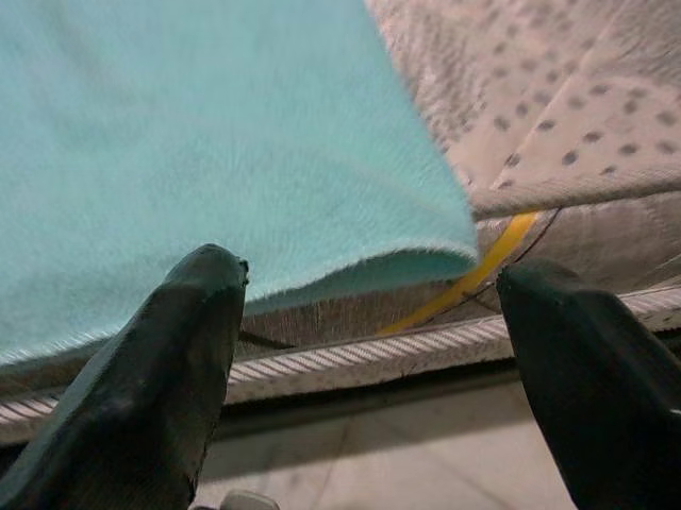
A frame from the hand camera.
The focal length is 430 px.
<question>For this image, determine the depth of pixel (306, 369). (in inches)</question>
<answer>Maybe 8.2in.</answer>
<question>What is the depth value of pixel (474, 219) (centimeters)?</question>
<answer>That's 17.5cm.</answer>
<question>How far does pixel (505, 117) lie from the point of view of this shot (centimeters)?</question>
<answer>20.0cm or so.</answer>
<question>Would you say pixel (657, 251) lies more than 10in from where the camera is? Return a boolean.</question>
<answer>false</answer>
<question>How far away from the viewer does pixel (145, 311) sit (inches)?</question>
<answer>Depth: 2.7in.</answer>
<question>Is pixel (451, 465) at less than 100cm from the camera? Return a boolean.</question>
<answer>true</answer>
